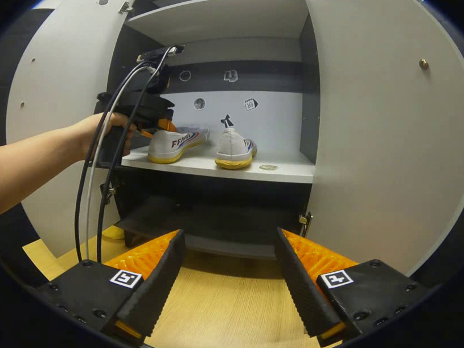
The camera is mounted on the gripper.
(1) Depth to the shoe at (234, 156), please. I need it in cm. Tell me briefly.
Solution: The distance between the lens and the shoe at (234, 156) is 32.3 cm.
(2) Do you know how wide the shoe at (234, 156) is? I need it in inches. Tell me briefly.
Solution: The real-world width of the shoe at (234, 156) is close to 2.8 in.
